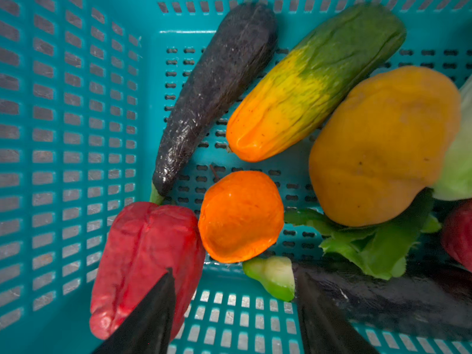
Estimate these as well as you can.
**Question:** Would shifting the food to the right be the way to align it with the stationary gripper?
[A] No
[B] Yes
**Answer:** A

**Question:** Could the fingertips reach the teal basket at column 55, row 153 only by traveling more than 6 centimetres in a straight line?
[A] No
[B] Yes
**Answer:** B

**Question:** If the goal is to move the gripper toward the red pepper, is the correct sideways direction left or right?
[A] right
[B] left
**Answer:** B

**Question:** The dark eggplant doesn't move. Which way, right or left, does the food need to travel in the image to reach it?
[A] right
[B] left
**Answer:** B

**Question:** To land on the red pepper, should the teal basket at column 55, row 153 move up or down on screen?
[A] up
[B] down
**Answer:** B

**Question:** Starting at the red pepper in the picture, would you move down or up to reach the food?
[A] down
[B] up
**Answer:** B

